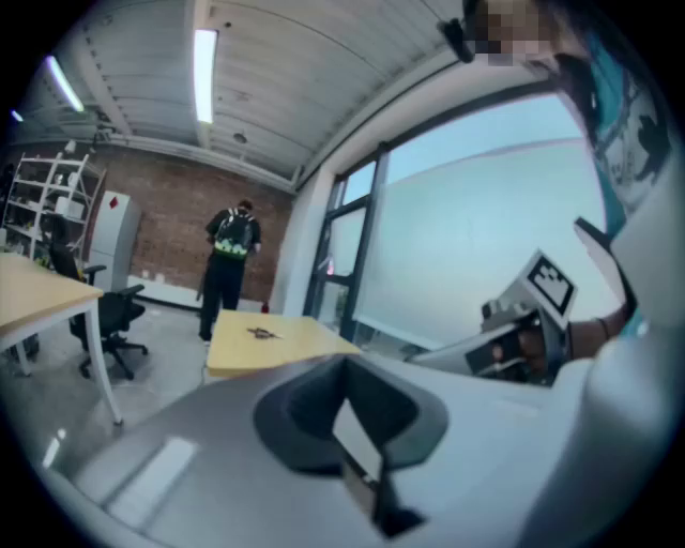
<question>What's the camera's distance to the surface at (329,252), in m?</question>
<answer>2.157 m</answer>
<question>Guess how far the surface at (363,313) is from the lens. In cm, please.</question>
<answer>140.2 cm</answer>
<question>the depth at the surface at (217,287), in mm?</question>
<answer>1523 mm</answer>
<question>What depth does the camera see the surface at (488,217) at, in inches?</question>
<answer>28.5 in</answer>
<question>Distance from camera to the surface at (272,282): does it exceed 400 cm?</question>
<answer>No</answer>
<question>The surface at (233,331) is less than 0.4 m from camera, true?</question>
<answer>No</answer>
